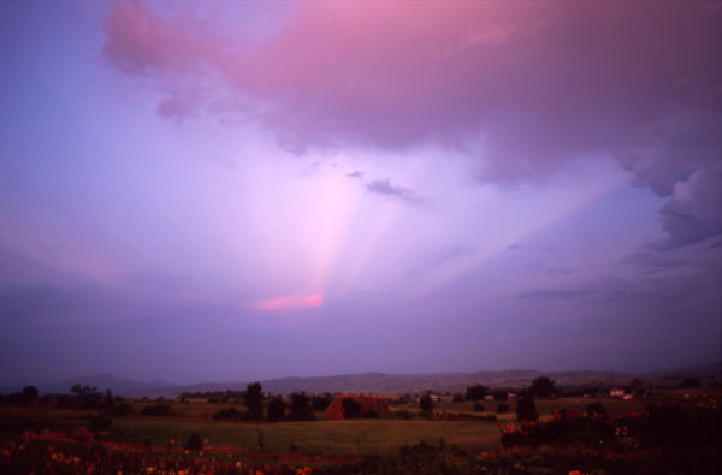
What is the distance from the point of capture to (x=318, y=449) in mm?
18641

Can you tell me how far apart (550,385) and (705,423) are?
6518 centimetres

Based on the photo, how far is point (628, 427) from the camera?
14789 millimetres

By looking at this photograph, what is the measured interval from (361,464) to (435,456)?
219 cm

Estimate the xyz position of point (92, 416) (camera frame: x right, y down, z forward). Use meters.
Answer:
(-16.21, 10.81, 27.02)

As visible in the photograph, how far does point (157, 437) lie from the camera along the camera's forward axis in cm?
2358

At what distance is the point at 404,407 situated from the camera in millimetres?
61719

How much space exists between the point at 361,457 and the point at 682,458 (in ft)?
28.5

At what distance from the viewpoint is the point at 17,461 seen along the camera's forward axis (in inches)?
307

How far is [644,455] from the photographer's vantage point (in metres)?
11.1

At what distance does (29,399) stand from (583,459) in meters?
52.8

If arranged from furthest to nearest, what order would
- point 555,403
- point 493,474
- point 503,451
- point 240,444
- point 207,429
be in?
1. point 555,403
2. point 207,429
3. point 240,444
4. point 503,451
5. point 493,474

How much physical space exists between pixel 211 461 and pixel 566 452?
9104 millimetres

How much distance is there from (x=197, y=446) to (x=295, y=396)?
97.5 feet

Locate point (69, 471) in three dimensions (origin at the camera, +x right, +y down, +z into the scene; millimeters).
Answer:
(-4611, 3708, 7082)

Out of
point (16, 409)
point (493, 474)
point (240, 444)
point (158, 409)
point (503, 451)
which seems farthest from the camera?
point (158, 409)

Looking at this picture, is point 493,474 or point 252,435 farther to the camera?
point 252,435

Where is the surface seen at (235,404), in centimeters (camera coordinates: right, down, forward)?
(-1487, 1978, 5300)

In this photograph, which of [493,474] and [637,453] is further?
[637,453]

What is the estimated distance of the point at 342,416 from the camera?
42.0 metres

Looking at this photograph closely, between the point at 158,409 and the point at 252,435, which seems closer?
the point at 252,435

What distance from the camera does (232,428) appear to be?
27625 millimetres

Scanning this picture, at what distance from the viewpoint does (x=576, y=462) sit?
1078 cm
